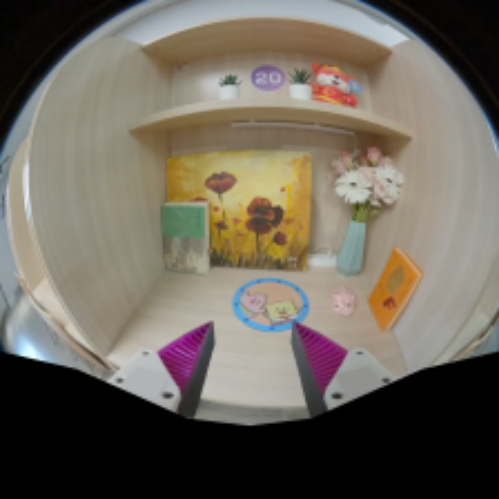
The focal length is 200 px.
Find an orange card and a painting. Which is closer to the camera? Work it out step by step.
Orange card: pixel (395, 286), depth ≈ 37.9 cm
Painting: pixel (241, 206), depth ≈ 62.2 cm
Comparison: 37.9 < 62.2
Closer to the camera: orange card
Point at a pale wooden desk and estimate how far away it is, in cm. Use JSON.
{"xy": [134, 324], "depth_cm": 44.6}
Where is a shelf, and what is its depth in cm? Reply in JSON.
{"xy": [268, 108], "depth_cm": 34.2}
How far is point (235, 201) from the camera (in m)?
0.621
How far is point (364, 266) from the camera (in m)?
0.638
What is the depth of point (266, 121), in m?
0.517
